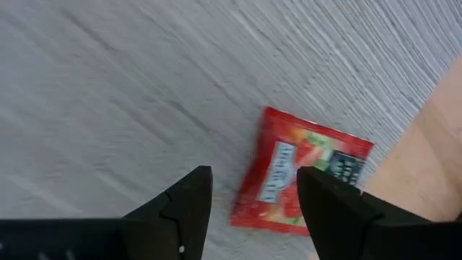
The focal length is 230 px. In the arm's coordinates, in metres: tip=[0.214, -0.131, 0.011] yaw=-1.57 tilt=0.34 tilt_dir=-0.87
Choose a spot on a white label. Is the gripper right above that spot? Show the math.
White label: pixel (281, 170)
Where the gripper would land: (246, 164)
Error right in the picture ~ 0.018 m
Error up in the picture ~ -0.003 m
Picture right, in the arm's axes = (cos(yaw), sin(yaw)) = (cos(-1.57), sin(-1.57)) = (0.001, -1.000)
Picture up, in the arm's axes = (-sin(yaw), cos(yaw)) = (1.000, 0.001)
Move = error right * picture right + error up * picture up = 0.018 * (0.001, -1.000) + (-0.003) * (1.000, 0.001) = (-0.003, -0.018) m
New position = tip + move = (0.214, -0.131) + (-0.003, -0.018) = (0.211, -0.149) m
Distance to move = sqrt((-0.003)**2 + (-0.018)**2) = 0.018 m
Lined up (within 0.02 m)? 0.018 < 0.02, so yes
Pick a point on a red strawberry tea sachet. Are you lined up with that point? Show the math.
Red strawberry tea sachet: pixel (299, 144)
Where the gripper would land: (246, 164)
Error right in the picture ~ 0.028 m
Error up in the picture ~ 0.010 m
Picture right, in the arm's axes = (cos(yaw), sin(yaw)) = (cos(-1.57), sin(-1.57)) = (0.001, -1.000)
Picture up, in the arm's axes = (-sin(yaw), cos(yaw)) = (1.000, 0.001)
Move = error right * picture right + error up * picture up = 0.028 * (0.001, -1.000) + 0.010 * (1.000, 0.001) = (0.010, -0.028) m
New position = tip + move = (0.214, -0.131) + (0.010, -0.028) = (0.224, -0.159) m
Distance to move = sqrt(0.010**2 + (-0.028)**2) = 0.030 m
Lined up (within 0.02 m)? 0.030 >= 0.02, so no
